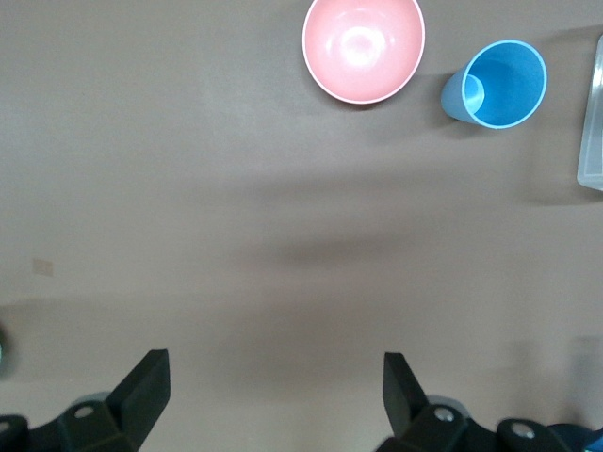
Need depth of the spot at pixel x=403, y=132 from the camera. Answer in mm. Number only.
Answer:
474
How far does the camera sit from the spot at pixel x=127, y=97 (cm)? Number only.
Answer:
47.2
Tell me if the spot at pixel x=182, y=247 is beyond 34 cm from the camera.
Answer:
yes
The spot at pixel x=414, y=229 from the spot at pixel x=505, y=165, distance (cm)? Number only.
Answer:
14.5
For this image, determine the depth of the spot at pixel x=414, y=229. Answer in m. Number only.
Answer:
0.505
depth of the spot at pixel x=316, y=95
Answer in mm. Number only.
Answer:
466
